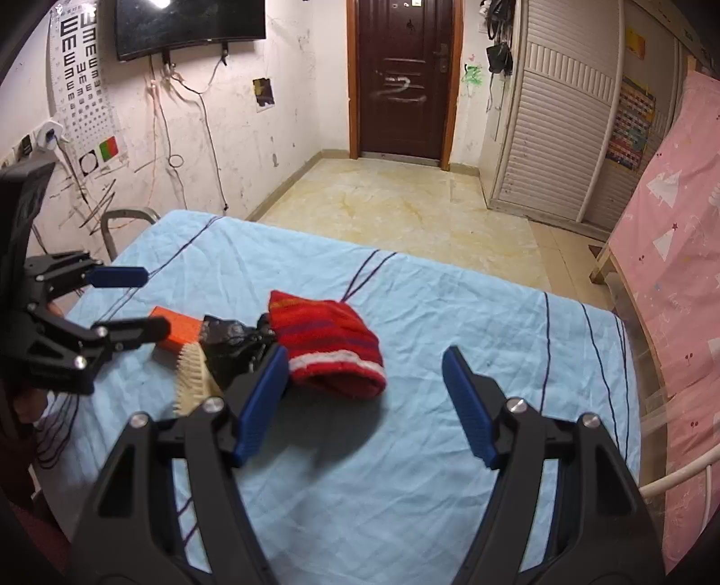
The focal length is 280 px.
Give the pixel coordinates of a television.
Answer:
[189, 27]

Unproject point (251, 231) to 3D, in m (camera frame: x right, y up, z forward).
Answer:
(-0.121, 0.056, 0.277)

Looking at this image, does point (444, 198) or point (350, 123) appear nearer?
point (444, 198)

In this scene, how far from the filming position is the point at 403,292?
217mm

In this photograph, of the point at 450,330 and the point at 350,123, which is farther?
the point at 350,123

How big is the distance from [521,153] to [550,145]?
0.218 metres

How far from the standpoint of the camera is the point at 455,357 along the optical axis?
10.7 centimetres

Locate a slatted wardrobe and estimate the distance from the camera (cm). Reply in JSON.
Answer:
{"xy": [558, 117], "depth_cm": 115.1}

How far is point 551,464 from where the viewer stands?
0.382 ft

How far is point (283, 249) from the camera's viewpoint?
254mm

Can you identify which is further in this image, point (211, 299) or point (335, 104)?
point (335, 104)

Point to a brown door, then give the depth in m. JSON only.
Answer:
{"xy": [400, 76], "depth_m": 1.783}

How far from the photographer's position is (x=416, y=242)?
1.483 meters

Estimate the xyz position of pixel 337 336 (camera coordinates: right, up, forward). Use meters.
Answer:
(-0.015, -0.028, 0.144)

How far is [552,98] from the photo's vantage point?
3.559 feet

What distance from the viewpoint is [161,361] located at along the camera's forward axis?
0.166 m

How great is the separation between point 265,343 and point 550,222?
2.118 m

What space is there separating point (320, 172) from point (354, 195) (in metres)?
0.535

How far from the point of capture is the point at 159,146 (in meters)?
0.779

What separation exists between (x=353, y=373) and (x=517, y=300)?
152 millimetres
